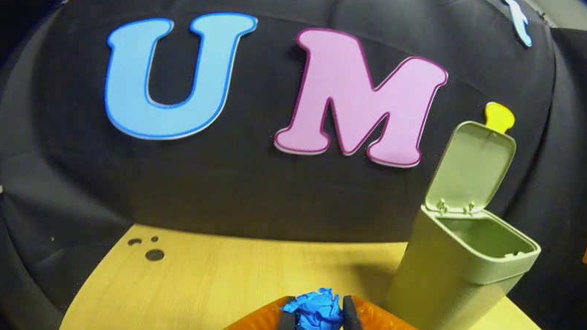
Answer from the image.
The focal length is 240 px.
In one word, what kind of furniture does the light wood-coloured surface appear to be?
Table

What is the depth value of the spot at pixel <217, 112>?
about 440 mm

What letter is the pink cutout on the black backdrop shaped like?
The letter M

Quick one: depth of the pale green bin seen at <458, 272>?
about 230 mm

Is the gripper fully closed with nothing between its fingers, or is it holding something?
Holding something

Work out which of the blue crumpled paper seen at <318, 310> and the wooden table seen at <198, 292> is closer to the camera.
the blue crumpled paper

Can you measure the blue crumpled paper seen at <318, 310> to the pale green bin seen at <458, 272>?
about 251 mm

